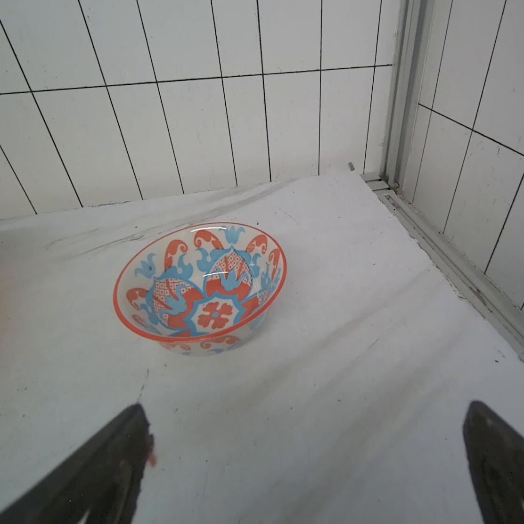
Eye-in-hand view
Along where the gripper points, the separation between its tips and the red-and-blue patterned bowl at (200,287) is 7 inches.
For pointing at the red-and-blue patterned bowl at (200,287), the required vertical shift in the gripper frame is down.
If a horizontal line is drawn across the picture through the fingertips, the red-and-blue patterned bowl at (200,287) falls above it.
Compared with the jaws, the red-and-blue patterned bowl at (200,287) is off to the left.
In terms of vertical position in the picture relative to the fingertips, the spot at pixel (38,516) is further down.
